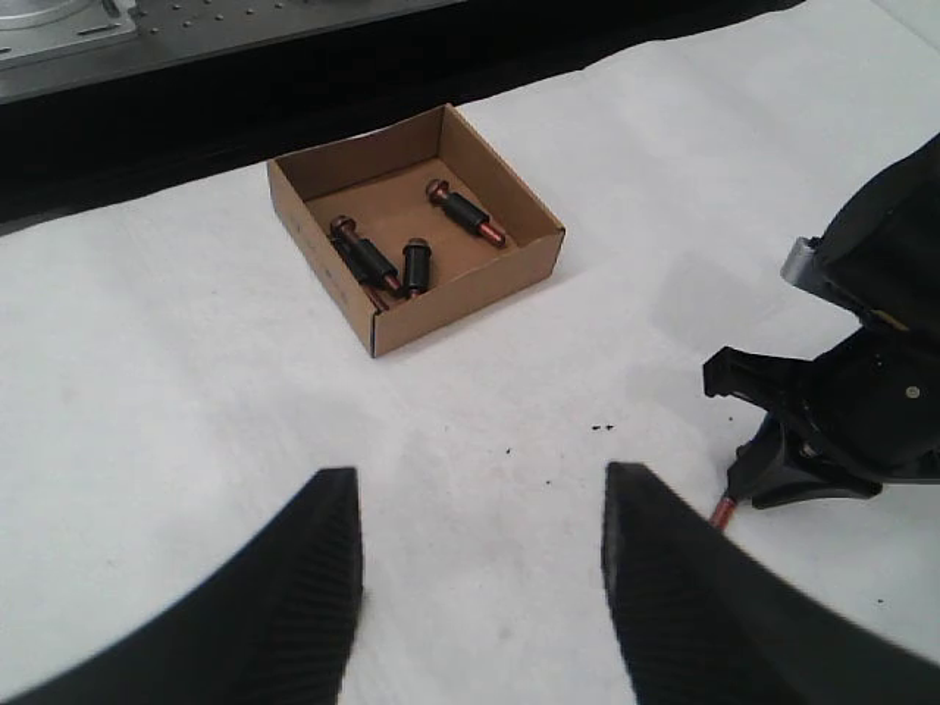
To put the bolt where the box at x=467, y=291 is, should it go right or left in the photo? Left
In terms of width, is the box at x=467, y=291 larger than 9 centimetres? Yes
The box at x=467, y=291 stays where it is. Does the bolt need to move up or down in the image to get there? Up
